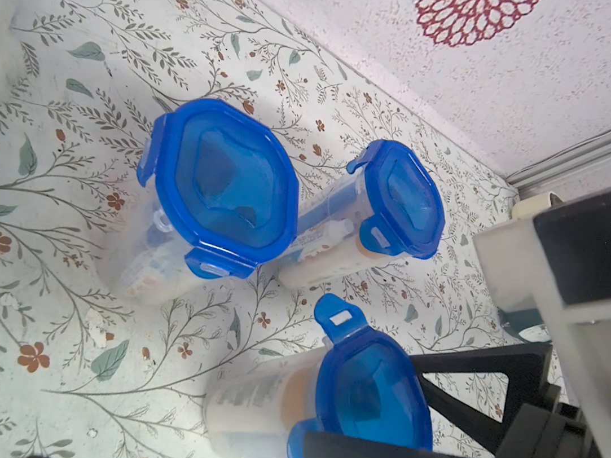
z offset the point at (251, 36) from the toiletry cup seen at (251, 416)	238 millimetres
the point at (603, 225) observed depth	125 millimetres
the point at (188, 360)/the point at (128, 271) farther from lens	the point at (188, 360)
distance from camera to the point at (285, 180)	220 millimetres
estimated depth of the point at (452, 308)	557 millimetres
